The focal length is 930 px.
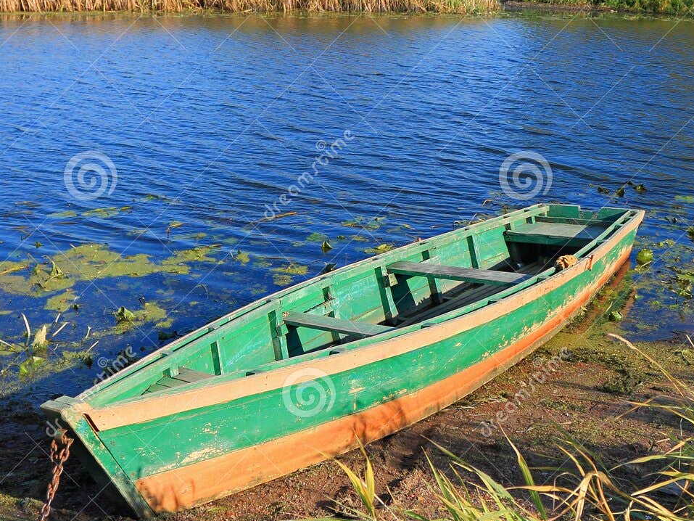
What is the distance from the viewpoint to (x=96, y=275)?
9.74m

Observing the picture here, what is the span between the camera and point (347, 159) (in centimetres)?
1403

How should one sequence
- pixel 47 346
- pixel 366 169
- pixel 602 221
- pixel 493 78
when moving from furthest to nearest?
pixel 493 78 > pixel 366 169 > pixel 602 221 > pixel 47 346

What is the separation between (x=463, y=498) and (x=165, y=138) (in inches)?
455

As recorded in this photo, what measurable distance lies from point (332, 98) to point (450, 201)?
5.65 meters

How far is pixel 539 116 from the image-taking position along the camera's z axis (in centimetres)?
1635

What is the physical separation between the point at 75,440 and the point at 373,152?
32.1 ft

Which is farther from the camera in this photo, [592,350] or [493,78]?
[493,78]

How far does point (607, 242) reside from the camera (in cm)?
888

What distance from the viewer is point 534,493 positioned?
3.74m

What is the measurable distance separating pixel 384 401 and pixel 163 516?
1711mm

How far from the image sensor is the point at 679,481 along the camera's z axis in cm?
554

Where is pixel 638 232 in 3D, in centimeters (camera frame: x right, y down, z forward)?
(360, -35, 1125)

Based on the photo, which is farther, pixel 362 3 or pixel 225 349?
pixel 362 3

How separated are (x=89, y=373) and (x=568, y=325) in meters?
4.34

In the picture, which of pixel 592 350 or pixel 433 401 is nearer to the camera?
pixel 433 401

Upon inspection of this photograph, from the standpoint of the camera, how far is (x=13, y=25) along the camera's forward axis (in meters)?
24.5

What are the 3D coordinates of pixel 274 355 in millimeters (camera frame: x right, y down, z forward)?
(-531, 705, 6872)

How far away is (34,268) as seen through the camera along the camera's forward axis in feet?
32.1

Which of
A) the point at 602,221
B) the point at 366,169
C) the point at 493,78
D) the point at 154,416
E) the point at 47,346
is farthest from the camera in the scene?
the point at 493,78

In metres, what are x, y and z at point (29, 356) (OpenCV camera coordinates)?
(-2.62, 0.80, 7.88)

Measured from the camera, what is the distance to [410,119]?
52.3 ft

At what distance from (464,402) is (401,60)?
14044 millimetres
